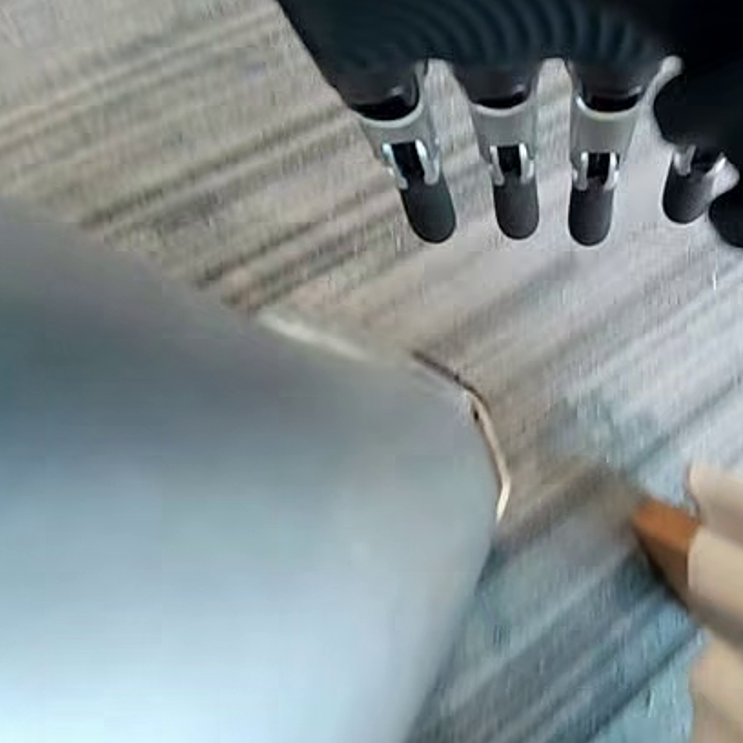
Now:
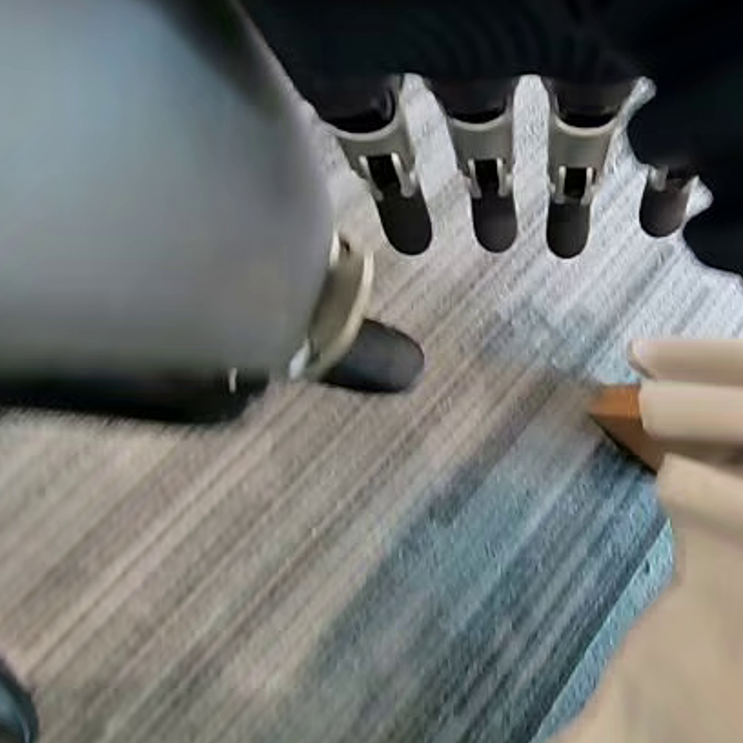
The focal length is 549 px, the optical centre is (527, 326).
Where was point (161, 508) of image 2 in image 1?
hidden
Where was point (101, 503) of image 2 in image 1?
hidden
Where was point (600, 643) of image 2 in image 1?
out of view
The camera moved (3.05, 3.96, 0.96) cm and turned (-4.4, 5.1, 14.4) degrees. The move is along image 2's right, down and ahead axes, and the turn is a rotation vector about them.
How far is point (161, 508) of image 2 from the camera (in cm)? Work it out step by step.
Match in image 1: hidden, so can't triangulate
Estimated depth ~ 46.0 cm
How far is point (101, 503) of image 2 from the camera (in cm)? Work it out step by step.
Match in image 1: hidden, so can't triangulate
Estimated depth ~ 44.3 cm
